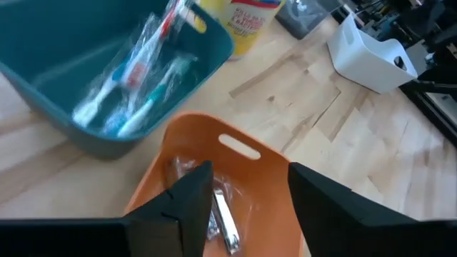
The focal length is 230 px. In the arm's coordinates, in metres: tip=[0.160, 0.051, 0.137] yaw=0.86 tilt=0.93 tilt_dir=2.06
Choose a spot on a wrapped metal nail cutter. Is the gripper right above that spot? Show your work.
Wrapped metal nail cutter: pixel (225, 218)
Where the gripper would land: (173, 216)
Offset right in the picture ≈ 0.051 m
Offset up in the picture ≈ -0.002 m
Picture right, in the arm's axes = (cos(yaw), sin(yaw)) = (cos(0.86), sin(0.86)) = (0.652, 0.758)
Picture up, in the arm's axes = (-sin(yaw), cos(yaw)) = (-0.758, 0.652)
Move = offset right × picture right + offset up × picture up = 0.051 × (0.652, 0.758) + (-0.002) × (-0.758, 0.652) = (0.035, 0.037) m
Target = tip + move = (0.160, 0.051) + (0.035, 0.037) = (0.195, 0.088) m
Length of the move = √(0.035² + 0.037²) = 0.051 m
Lined up (within 0.02 m)? 0.051 ≥ 0.02, so no
